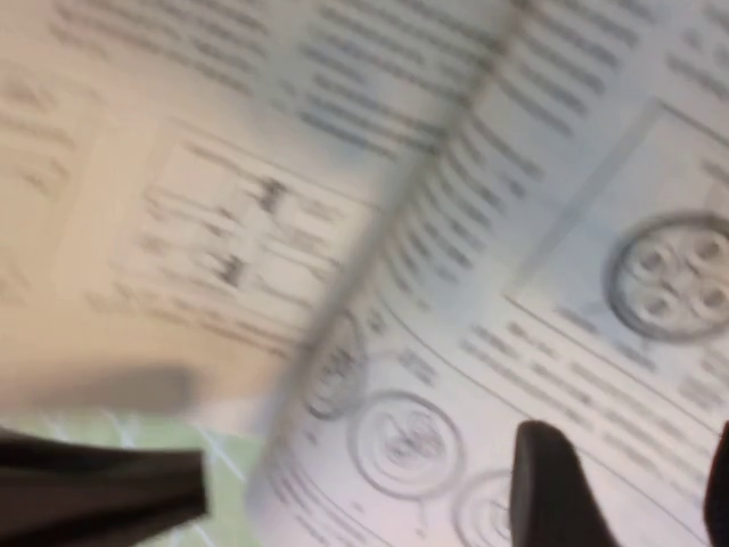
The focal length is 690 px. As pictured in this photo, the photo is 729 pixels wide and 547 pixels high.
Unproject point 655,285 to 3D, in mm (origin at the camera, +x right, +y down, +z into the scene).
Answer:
(63, -1, 150)

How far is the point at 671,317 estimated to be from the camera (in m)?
0.149

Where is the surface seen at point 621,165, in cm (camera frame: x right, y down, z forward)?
(5.6, -2.7, 15.1)

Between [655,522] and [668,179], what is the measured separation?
7.7 cm

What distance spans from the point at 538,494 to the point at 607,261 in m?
0.080

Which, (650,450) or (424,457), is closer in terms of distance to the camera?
(650,450)

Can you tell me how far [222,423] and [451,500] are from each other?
93 mm

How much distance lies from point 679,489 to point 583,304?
4.5cm

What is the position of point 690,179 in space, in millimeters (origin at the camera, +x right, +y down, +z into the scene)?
(68, -22, 143)

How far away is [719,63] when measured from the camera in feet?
0.453

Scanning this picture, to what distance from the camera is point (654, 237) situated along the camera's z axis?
0.487 ft

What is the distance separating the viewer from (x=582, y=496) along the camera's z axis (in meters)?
0.090

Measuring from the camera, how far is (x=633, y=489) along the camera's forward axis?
0.521 ft

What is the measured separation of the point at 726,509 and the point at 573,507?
4.5 cm

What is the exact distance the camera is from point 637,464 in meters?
0.157

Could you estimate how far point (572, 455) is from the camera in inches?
3.88

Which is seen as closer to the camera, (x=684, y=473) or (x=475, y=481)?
(x=684, y=473)

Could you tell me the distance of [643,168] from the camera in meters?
0.148

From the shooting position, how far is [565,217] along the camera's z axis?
158 mm

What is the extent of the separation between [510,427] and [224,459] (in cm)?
14.9
